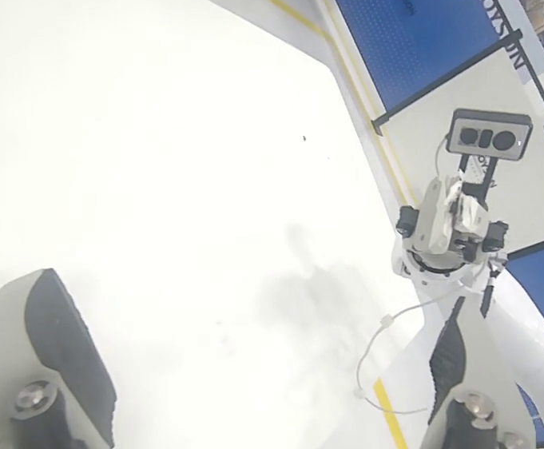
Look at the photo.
Is it the case that the spot at pixel column 501, row 94 lies farther from the camera than the spot at pixel column 371, row 385? Return a boolean.
true

Is it the case that the spot at pixel column 330, row 5 lies farther from the camera than the spot at pixel column 111, row 196? Return a boolean.
true

Is it the case that the spot at pixel column 125, row 228 lies farther from the camera than the spot at pixel column 70, row 8? Return a boolean.
false

Camera distance of the spot at pixel column 260, row 254?
The spot at pixel column 260, row 254 sits about 438 millimeters away.

